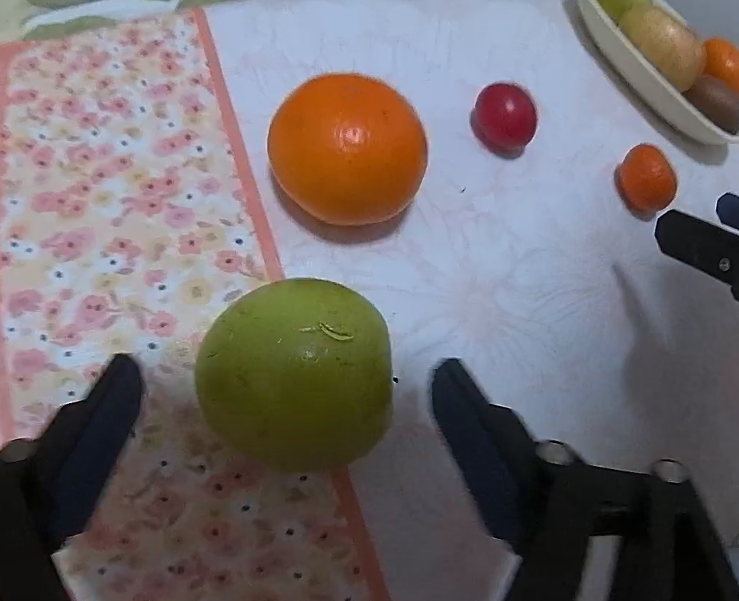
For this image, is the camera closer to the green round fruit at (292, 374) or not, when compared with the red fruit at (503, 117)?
Yep
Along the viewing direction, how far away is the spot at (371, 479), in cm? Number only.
14.4
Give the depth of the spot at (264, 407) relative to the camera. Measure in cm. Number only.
10.0
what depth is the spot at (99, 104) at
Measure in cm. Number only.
15.6
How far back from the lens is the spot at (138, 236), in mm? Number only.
146
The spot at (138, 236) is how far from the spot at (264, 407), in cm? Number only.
9.0
